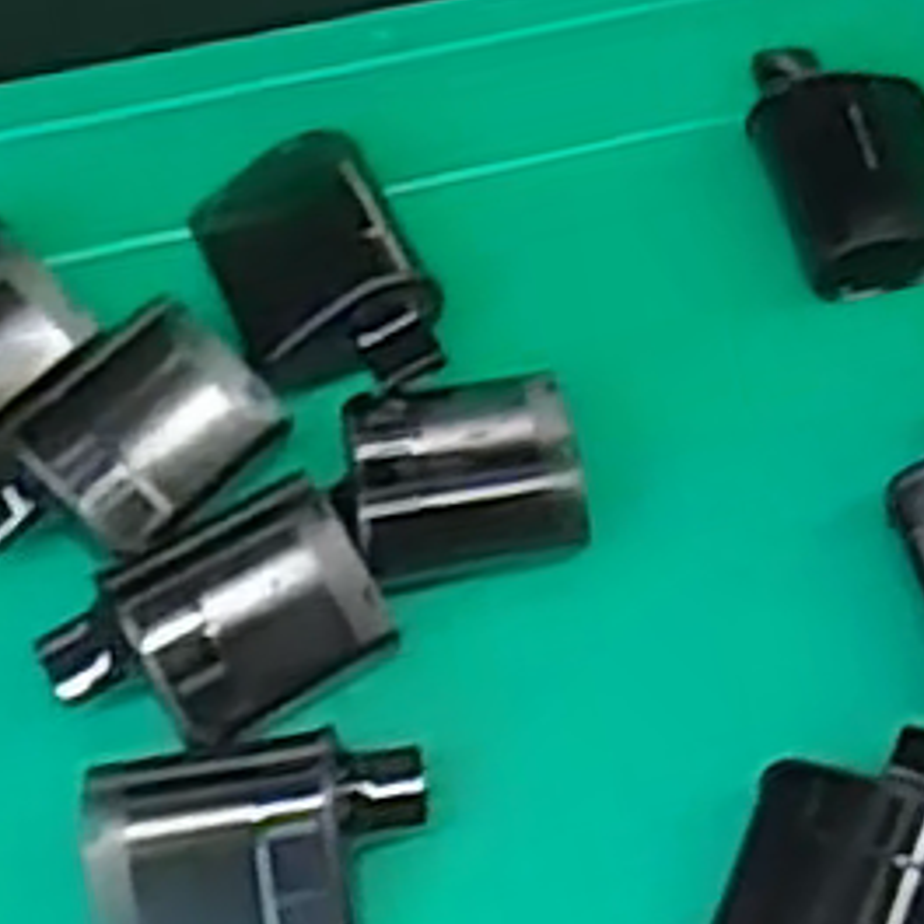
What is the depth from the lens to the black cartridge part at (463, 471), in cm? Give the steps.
Edge pixels: (336, 502), (579, 454)
Actual span across the view ≈ 4.7 cm
Span in pixels = √((579 - 336)² + (502 - 454)²) = 248 px
Focal length ≈ 2010 px
Depth = focal length · actual span / span in pixels = 2010 · 4.7 / 248 = 38.1 cm
